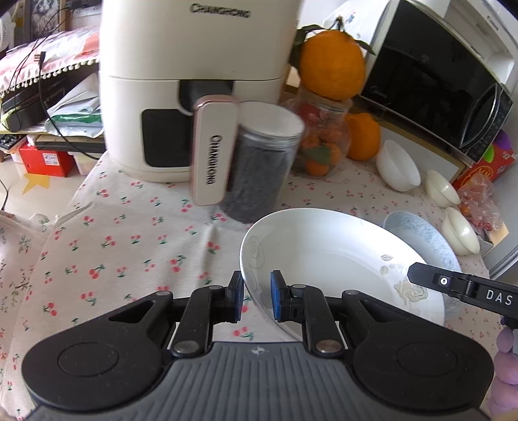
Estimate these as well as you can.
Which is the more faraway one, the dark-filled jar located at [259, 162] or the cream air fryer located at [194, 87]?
Farther: the dark-filled jar
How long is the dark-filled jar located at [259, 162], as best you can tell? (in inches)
Best guess, 5.3 inches.
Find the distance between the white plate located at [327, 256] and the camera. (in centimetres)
That's 20.7 centimetres.
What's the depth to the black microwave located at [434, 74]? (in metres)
The black microwave located at [434, 74] sits about 0.322 metres away.
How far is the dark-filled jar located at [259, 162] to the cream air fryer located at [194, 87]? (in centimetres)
roughly 9.0 centimetres
